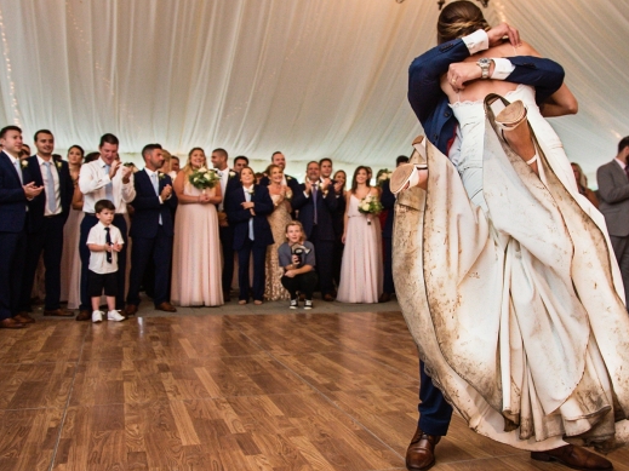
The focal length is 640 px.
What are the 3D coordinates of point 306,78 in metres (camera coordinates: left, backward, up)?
(0.16, -11.78, 2.91)

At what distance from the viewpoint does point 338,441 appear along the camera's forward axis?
243 centimetres

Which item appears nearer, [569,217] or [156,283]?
[569,217]

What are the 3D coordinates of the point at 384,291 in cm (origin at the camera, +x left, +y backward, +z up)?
(-89, -811, -70)

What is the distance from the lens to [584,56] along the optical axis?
10.9 m

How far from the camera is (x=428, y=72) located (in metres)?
2.03

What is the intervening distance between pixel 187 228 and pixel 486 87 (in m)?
5.33

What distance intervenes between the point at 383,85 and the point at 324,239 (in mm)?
5967

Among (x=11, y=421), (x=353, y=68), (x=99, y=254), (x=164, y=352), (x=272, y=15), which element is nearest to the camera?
(x=11, y=421)

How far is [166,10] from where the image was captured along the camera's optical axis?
9.23 metres

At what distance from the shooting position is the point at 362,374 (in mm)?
3661

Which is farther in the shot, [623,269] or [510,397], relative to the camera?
[623,269]

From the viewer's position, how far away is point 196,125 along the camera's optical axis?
1234 cm

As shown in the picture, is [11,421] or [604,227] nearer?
[604,227]

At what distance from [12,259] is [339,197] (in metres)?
4.02

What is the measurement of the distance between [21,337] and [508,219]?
4155mm

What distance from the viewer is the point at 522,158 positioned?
1780 mm

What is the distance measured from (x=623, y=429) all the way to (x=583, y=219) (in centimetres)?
59

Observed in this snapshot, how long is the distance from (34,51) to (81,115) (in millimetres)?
1868

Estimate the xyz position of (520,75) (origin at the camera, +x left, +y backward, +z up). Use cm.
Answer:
(-63, -196, 49)

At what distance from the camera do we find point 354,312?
6658 millimetres

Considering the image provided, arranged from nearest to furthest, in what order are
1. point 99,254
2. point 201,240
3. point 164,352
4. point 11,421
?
point 11,421, point 164,352, point 99,254, point 201,240

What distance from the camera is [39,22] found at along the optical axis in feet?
29.6
